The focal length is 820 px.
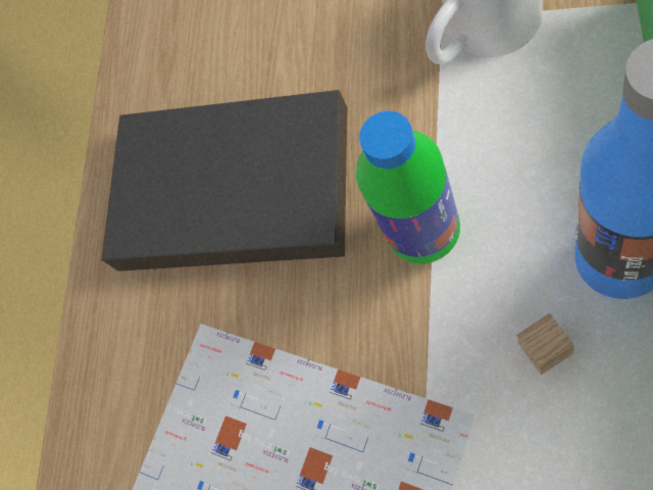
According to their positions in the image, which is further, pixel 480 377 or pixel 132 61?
pixel 132 61

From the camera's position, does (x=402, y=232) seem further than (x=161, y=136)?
No

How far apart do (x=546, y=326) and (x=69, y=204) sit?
1.420 metres

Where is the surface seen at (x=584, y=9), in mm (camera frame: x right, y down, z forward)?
(194, -177, 615)

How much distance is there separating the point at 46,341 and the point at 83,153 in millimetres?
420

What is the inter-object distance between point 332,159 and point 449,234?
0.104m

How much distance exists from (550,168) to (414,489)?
0.787ft

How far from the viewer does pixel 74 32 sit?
191.8 centimetres

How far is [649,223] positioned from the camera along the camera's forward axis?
0.411 metres

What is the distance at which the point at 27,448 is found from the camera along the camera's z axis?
157.5 cm

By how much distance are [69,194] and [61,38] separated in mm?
417

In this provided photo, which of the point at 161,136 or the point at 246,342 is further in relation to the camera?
the point at 161,136

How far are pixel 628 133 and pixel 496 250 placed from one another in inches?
8.14

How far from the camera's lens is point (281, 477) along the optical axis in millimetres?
550

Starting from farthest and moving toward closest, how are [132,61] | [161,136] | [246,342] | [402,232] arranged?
[132,61] → [161,136] → [246,342] → [402,232]

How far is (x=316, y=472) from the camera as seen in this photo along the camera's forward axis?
0.545 metres

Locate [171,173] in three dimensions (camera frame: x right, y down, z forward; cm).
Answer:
(-11.8, -5.5, 62.4)

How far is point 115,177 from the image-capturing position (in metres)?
0.636

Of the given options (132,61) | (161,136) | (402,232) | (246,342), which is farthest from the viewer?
(132,61)

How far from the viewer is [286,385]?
1.874 feet

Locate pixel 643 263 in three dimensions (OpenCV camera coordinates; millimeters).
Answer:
(182, 11, 469)

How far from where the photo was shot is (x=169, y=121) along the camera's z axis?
0.641m

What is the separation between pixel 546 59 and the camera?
1.995 feet
